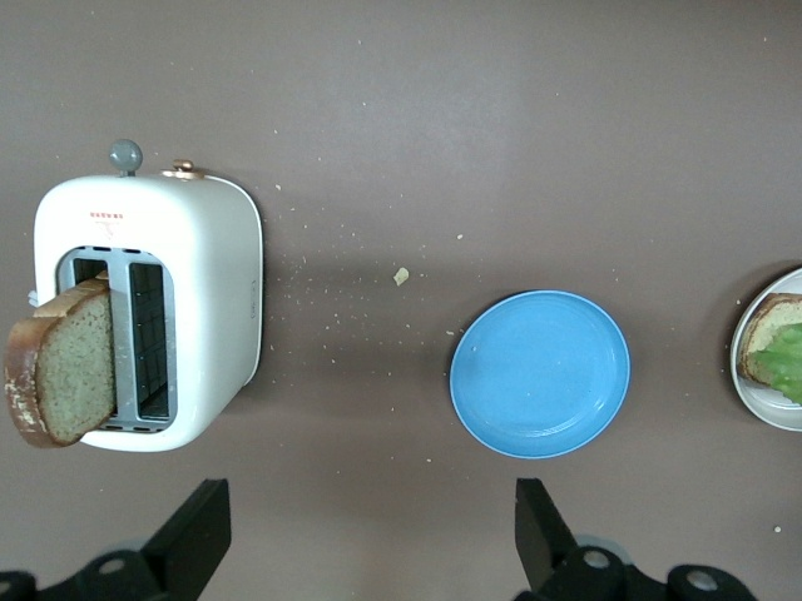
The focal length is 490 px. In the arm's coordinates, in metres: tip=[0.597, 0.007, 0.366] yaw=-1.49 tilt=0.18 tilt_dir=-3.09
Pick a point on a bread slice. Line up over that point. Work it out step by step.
Bread slice: at (60, 363)
Spot straight below the gripper: (396, 272)
Gap right in the picture ≈ -0.224 m
Gap up in the picture ≈ -0.016 m
Picture right, in the arm's axes = (cos(yaw), sin(yaw)) = (cos(-1.49), sin(-1.49)) = (0.081, -0.997)
Picture up, in the arm's axes = (-sin(yaw), cos(yaw)) = (0.997, 0.081)
Move = gap right * picture right + gap up * picture up = -0.224 * (0.081, -0.997) + (-0.016) * (0.997, 0.081) = (-0.034, 0.222) m
Goal = tip + move = (0.597, 0.007) + (-0.034, 0.222) = (0.563, 0.229) m
Length of the move = sqrt((-0.034)^2 + 0.222^2) = 0.225 m
Lined up to begin with (within 0.02 m)? 0.225 >= 0.02, so no
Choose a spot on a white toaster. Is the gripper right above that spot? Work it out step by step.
White toaster: at (189, 301)
Spot straight below the gripper: (396, 272)
Gap right in the picture ≈ -0.152 m
Gap up in the picture ≈ 0.013 m (as if seen from straight overhead; perspective puts the point's pixel below the landing spot)
Picture right, in the arm's axes = (cos(yaw), sin(yaw)) = (cos(-1.49), sin(-1.49)) = (0.081, -0.997)
Picture up, in the arm's axes = (-sin(yaw), cos(yaw)) = (0.997, 0.081)
Move = gap right * picture right + gap up * picture up = -0.152 * (0.081, -0.997) + 0.013 * (0.997, 0.081) = (0.001, 0.153) m
Goal = tip + move = (0.597, 0.007) + (0.001, 0.153) = (0.598, 0.160) m
Length of the move = sqrt(0.001^2 + 0.153^2) = 0.153 m
Lined up (within 0.02 m)? 0.153 >= 0.02, so no
